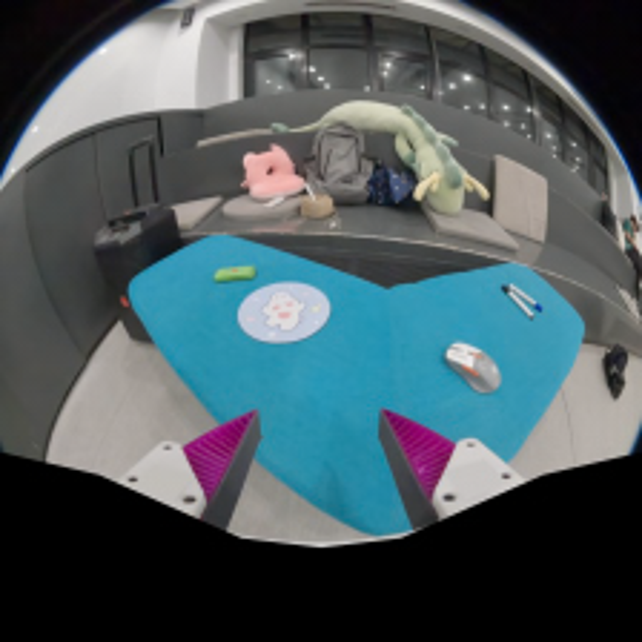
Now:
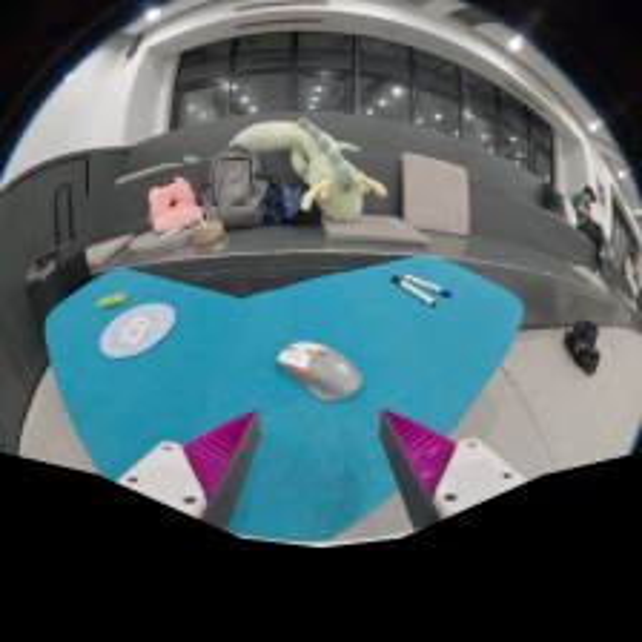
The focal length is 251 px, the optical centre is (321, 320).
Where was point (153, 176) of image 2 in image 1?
[242, 141]
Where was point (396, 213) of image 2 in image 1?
[487, 211]
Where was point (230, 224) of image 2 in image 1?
[337, 201]
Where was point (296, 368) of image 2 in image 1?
[463, 365]
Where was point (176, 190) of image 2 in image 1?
[273, 158]
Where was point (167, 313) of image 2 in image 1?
[317, 296]
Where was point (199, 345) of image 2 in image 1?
[367, 335]
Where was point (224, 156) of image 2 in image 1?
[330, 131]
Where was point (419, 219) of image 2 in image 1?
[506, 220]
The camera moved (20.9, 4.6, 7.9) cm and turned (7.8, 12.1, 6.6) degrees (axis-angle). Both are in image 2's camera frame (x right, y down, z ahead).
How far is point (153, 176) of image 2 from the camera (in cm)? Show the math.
Same point in image 1: (242, 141)
Lens distortion: too large to triangulate
Depth ≈ 103.6 cm
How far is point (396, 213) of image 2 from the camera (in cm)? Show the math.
Same point in image 1: (487, 211)
Lens distortion: too large to triangulate
Depth ≈ 134.6 cm
